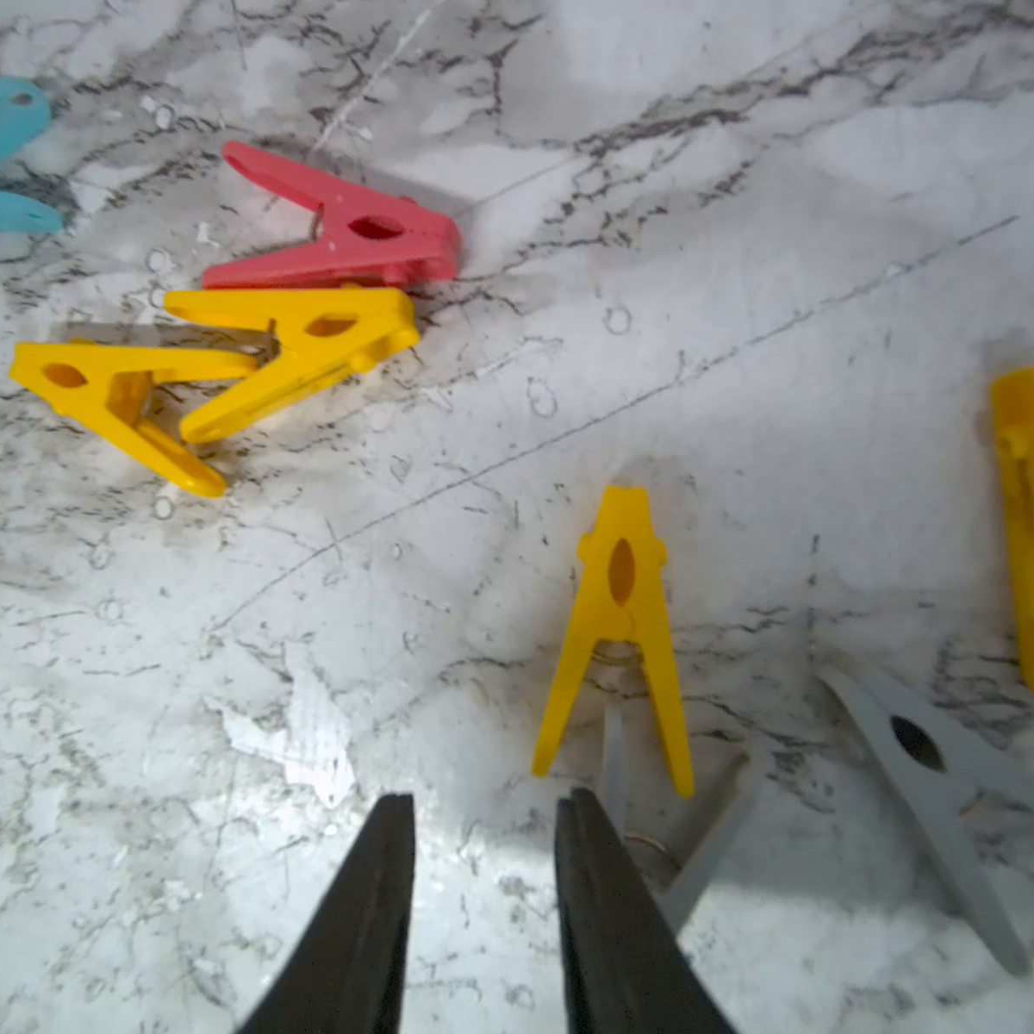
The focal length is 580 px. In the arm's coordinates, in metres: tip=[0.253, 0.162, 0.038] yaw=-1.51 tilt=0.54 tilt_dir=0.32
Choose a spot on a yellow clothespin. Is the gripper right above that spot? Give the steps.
Yellow clothespin: at (621, 571)
Where the gripper would land: (508, 764)
Error right in the picture ≈ 0.023 m
Error up in the picture ≈ 0.040 m
Picture right, in the arm's axes = (cos(yaw), sin(yaw)) = (cos(-1.51), sin(-1.51)) = (0.061, -0.998)
Picture up, in the arm's axes = (-sin(yaw), cos(yaw)) = (0.998, 0.061)
Move = error right × picture right + error up × picture up = 0.023 × (0.061, -0.998) + 0.040 × (0.998, 0.061) = (0.041, -0.021) m
Target = tip + move = (0.253, 0.162) + (0.041, -0.021) = (0.294, 0.141) m
Distance to move = √(0.041² + (-0.021)²) = 0.046 m
Lined up (within 0.02 m)? 0.046 ≥ 0.02, so no
